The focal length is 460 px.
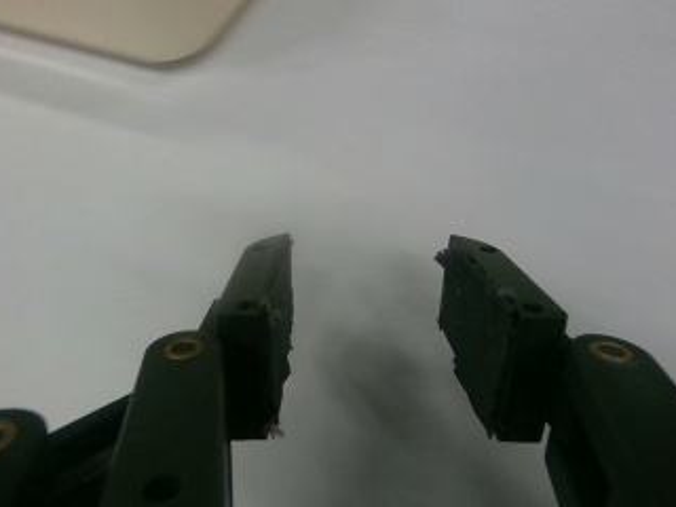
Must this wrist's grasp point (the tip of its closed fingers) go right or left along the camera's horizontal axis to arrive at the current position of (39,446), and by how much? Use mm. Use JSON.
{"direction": "left", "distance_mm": 41}

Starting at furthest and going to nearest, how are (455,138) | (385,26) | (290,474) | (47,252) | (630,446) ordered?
(385,26) → (455,138) → (47,252) → (290,474) → (630,446)

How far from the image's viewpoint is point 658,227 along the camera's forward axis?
150 mm

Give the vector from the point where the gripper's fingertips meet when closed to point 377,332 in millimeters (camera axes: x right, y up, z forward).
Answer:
(6, -17, 22)

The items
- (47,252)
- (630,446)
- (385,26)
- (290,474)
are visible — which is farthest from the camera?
(385,26)

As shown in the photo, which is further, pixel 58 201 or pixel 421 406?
pixel 58 201

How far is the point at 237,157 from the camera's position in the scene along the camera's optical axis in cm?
16.7

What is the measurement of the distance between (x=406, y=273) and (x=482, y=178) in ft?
0.153

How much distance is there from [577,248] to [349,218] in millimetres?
73

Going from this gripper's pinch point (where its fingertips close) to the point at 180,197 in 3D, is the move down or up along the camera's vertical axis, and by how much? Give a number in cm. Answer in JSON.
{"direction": "up", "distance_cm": 2.6}

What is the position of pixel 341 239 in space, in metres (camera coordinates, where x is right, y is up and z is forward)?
(0.001, 0.005, 0.150)

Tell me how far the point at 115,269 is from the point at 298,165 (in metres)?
0.071

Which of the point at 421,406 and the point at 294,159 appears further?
the point at 294,159

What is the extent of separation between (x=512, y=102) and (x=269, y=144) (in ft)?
0.311

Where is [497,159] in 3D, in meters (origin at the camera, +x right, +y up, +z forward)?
(0.057, 0.033, 0.165)

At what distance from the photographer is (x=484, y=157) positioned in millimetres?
165

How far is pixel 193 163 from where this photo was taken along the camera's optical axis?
6.54 inches

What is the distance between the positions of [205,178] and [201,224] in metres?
0.020

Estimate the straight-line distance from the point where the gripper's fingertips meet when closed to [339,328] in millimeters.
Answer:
28

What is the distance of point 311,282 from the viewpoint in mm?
143

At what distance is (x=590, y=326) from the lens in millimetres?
134

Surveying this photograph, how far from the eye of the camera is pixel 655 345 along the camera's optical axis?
13.1 centimetres

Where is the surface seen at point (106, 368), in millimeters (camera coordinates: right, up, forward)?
(-67, -33, 129)

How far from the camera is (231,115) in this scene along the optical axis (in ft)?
0.584

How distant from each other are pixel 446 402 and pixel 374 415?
2.0cm

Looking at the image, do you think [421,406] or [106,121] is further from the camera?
[106,121]

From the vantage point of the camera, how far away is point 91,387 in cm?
12.7
